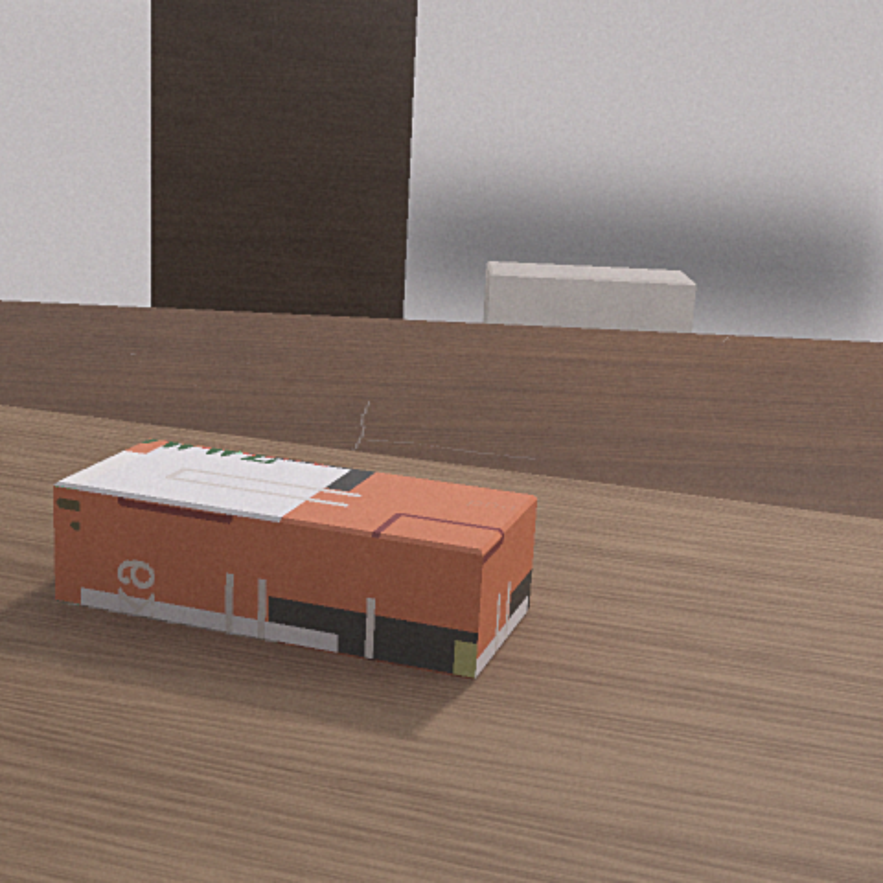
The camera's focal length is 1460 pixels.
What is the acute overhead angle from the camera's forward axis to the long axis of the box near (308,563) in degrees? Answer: 72°.
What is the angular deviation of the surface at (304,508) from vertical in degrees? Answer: 90°.
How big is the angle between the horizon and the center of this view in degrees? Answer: 15°.
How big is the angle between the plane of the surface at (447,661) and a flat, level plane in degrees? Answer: 89°.
